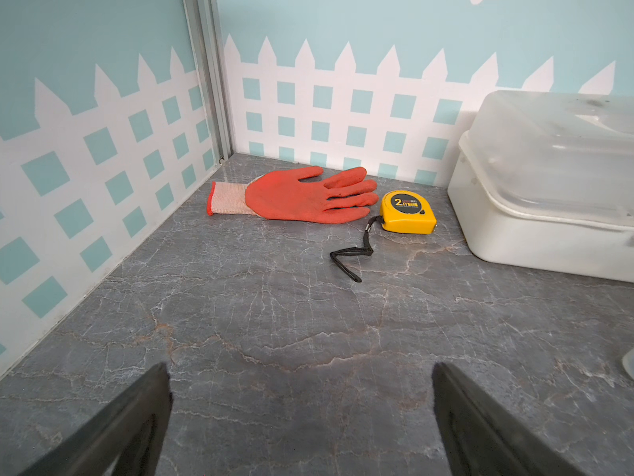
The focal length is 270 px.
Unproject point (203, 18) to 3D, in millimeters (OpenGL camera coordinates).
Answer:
(-162, 293, -359)

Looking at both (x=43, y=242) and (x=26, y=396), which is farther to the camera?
(x=43, y=242)

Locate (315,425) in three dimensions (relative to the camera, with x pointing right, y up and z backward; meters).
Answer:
(-0.002, -0.118, -0.183)

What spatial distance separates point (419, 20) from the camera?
1.105 feet

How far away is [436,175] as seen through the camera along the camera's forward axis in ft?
1.46

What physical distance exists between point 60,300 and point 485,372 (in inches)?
16.17

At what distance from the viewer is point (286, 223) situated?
13.02 inches

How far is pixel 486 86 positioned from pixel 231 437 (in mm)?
456

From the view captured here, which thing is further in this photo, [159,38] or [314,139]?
[314,139]

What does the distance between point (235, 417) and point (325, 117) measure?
39.7 cm

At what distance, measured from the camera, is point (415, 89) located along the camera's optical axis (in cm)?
38.1

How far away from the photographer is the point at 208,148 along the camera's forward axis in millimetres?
470

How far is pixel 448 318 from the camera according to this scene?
9.90 inches

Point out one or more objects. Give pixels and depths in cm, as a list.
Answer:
- orange glove [300, 195]: 35.0 cm
- yellow tape measure [407, 212]: 31.9 cm

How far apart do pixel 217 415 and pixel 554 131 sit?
33.3 cm

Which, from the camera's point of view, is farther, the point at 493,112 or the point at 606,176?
the point at 493,112

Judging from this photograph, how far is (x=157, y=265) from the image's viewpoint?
10.56 inches

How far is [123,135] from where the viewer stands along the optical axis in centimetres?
30.1
